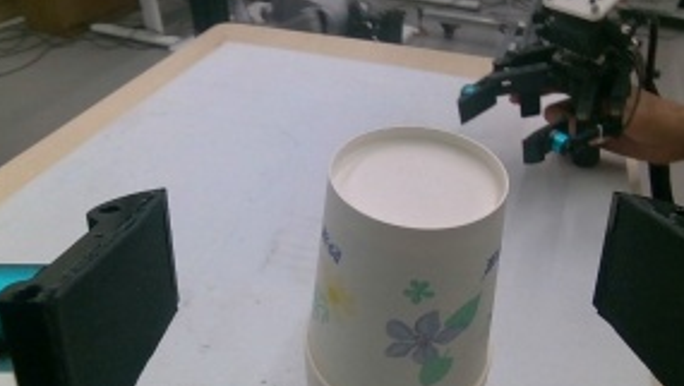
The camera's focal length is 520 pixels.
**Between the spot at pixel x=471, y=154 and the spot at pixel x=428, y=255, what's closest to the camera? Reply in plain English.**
The spot at pixel x=428, y=255 is nearer.

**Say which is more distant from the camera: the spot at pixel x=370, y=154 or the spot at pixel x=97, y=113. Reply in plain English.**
I'd go with the spot at pixel x=97, y=113.

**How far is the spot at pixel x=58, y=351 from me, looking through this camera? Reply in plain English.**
Estimated at 64 mm.

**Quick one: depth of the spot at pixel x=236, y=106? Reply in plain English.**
Somewhere near 581 mm.

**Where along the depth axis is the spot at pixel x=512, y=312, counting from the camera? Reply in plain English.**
Estimated at 349 mm.

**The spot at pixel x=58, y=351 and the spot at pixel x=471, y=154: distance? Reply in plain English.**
About 135 mm, straight-line.

